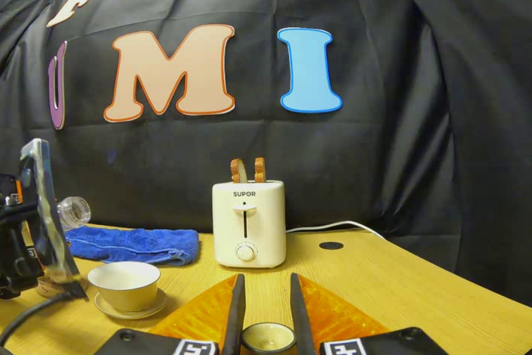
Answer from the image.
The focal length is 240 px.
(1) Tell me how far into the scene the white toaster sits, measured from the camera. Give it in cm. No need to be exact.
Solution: 38 centimeters.
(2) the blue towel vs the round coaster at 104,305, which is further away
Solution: The blue towel.
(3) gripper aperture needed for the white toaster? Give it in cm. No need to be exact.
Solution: 12 centimeters.
